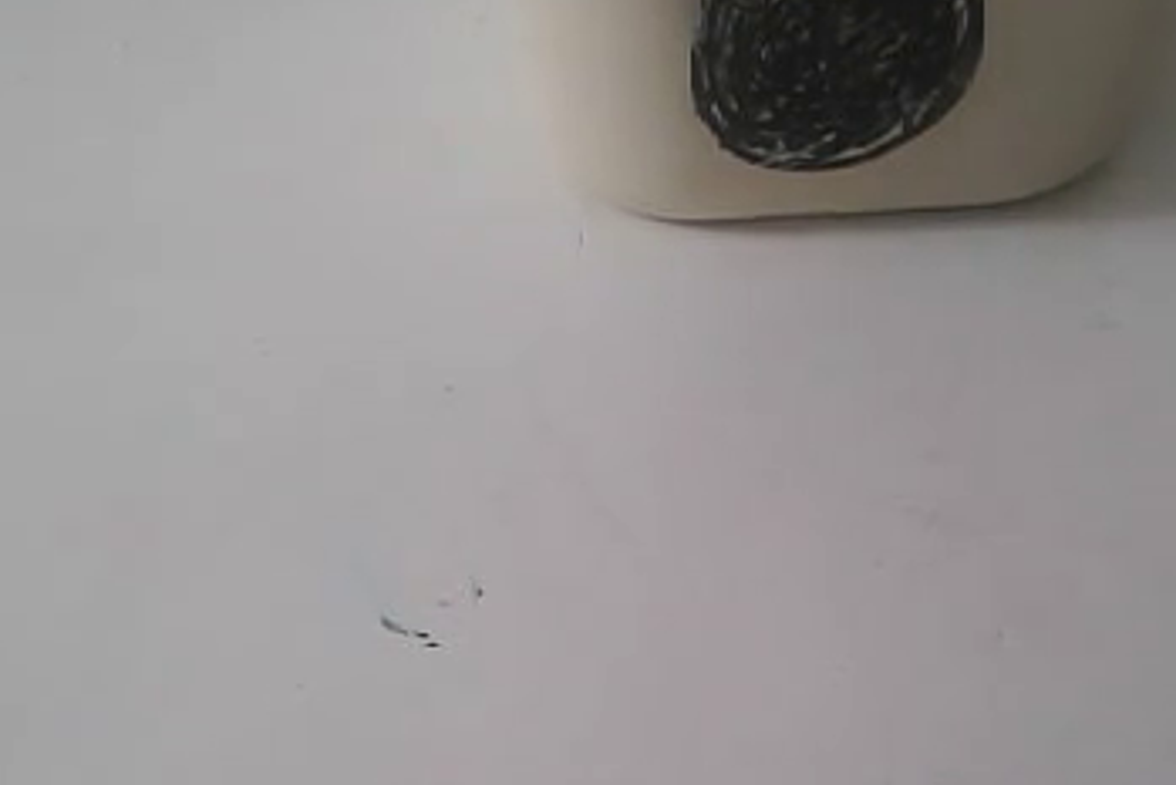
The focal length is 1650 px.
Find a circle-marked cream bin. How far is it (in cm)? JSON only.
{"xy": [844, 35], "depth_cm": 38.3}
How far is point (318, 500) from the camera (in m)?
0.355
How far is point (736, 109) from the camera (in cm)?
39.7
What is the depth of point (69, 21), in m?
0.532
